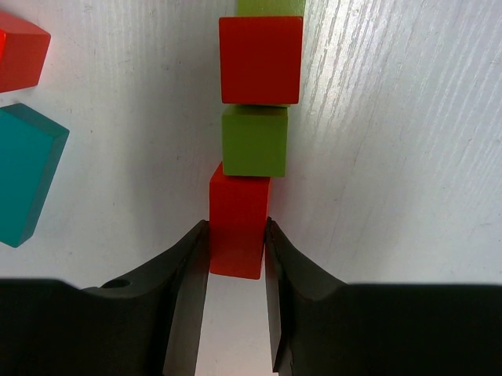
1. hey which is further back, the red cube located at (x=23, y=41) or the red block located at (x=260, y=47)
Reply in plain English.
The red cube is more distant.
